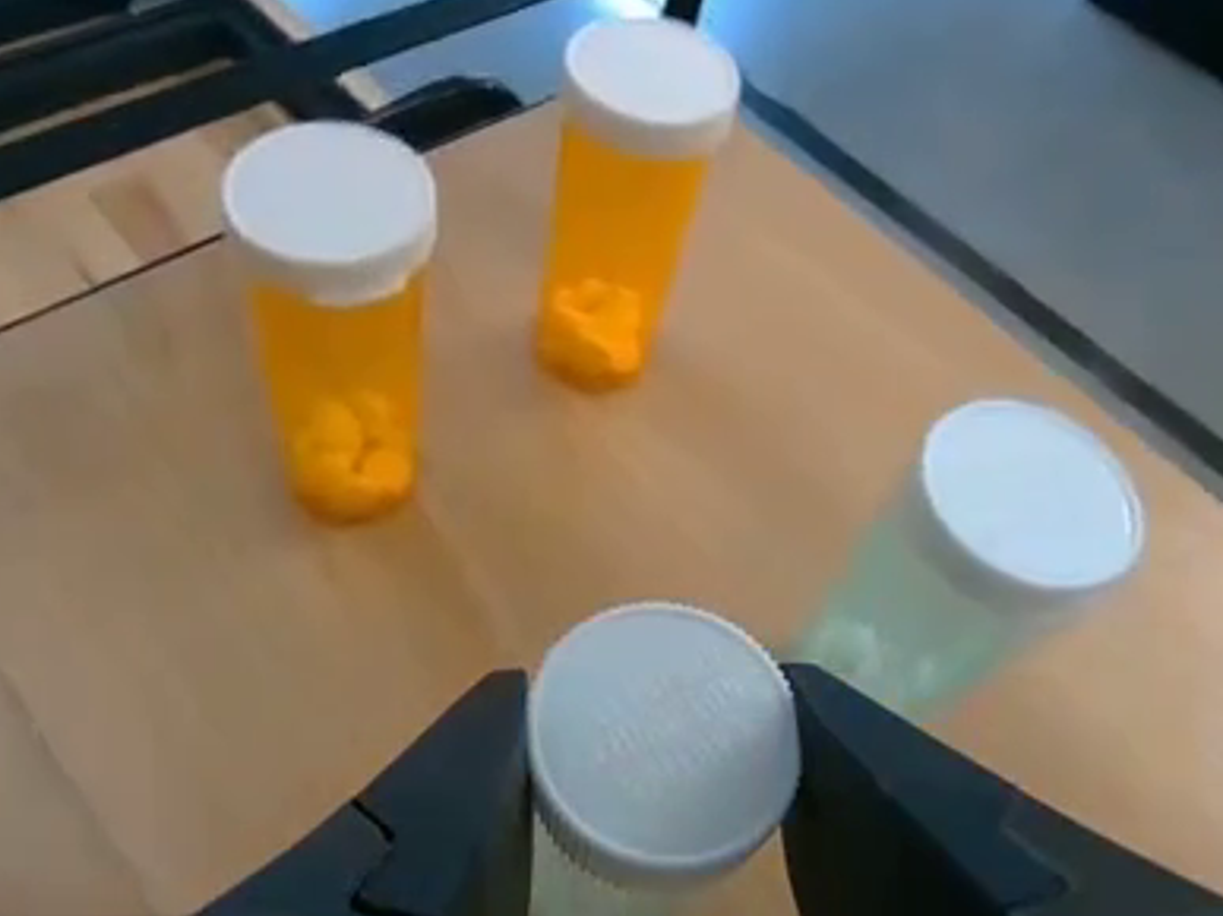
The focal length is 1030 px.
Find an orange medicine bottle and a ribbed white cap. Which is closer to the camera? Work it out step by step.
Orange medicine bottle: pixel (330, 197), depth ≈ 12.8 cm
Ribbed white cap: pixel (658, 693), depth ≈ 9.3 cm
Depths: 9.3 < 12.8
Closer to the camera: ribbed white cap
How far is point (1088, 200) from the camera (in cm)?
194.3
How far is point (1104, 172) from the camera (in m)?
1.997
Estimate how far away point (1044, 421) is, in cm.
12.0
